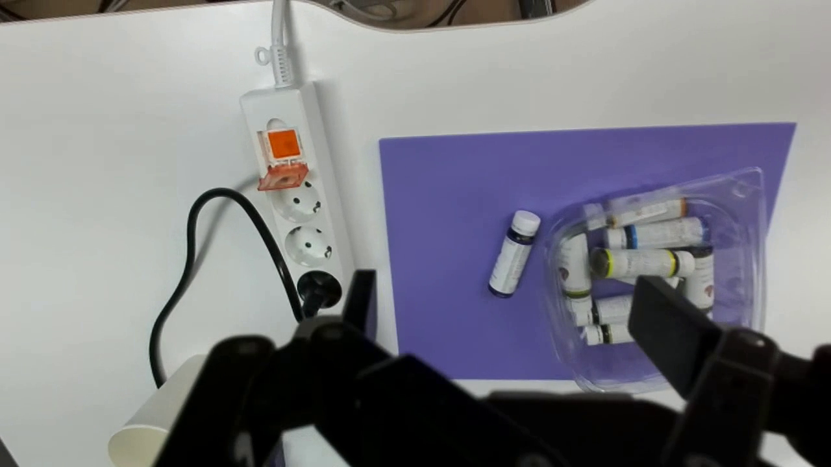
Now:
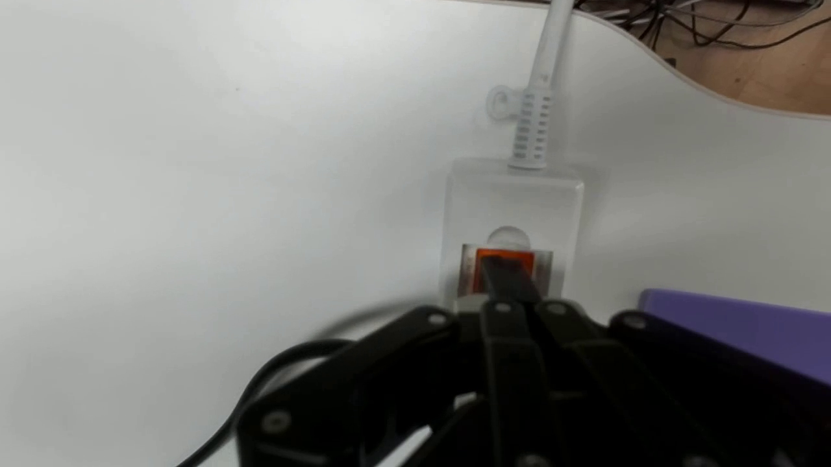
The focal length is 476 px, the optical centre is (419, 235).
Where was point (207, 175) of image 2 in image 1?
[132, 125]
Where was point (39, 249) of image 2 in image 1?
[56, 186]
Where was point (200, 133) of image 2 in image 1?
[121, 102]
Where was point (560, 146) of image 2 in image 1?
[307, 71]
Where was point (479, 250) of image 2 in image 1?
[268, 133]
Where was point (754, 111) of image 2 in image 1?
[395, 33]
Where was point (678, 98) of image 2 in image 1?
[356, 34]
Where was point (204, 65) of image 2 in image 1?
[111, 64]
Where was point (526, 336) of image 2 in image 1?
on the gripper
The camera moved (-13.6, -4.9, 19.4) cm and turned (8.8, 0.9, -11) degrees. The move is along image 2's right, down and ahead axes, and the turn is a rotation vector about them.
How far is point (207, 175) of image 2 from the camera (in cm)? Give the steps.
In image 1: (132, 125)
Lens distortion: small
Without the rotation = (132, 125) rotated by (-8.8, -0.9, 11) degrees = (150, 147)
Shift in x = 150 - 207 = -57 px
Pixels from centre = 150 - 419 = -269 px
Depth = (focal length * move right - pixels from centre * move ahead) / shift = (476 * (-13.6) - (-269) * 19.4) / (-57) = (-6473.6 - (-5218.6)) / (-57) = -1255 / (-57) = 22.0 cm
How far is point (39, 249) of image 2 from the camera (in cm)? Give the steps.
In image 1: (56, 186)
Lens distortion: small
Without the rotation = (56, 186) rotated by (-8.8, -0.9, 11) degrees = (59, 190)
Shift in y = 190 - 249 = -59 px
Pixels from centre = 190 - 235 = -45 px
Depth = (focal length * move down - pixels from centre * move ahead) / shift = (476 * (-4.9) - (-45) * 19.4) / (-59) = (-2332.4 - (-873)) / (-59) = -1459.4 / (-59) = 24.7 cm
